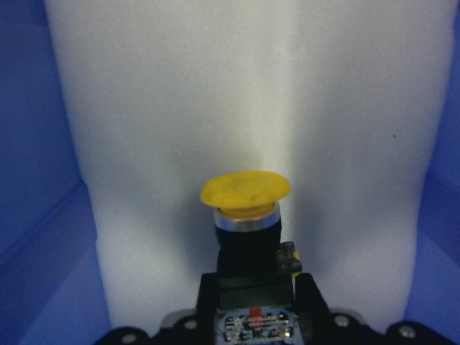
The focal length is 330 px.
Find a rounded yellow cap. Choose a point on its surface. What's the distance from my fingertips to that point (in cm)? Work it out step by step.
Where the fingertips would meet: pixel (256, 295), depth ≈ 16.0 cm
Rounded yellow cap: pixel (245, 194), depth ≈ 14.3 cm
Forward = object depth - fingertip depth = 14.3 - 16.0 = -1.7 cm
Right of the fingertips ≈ -0.6 cm
Down from the fingertips ≈ -5.0 cm
Distance = sqrt(forward^2 + right^2 + down^2) = sqrt((-1.7)^2 + (-0.6)^2 + (-5.0)^2) = 5.3 cm
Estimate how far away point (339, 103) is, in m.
0.16
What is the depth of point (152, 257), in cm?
19.0
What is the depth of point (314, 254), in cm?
18.9
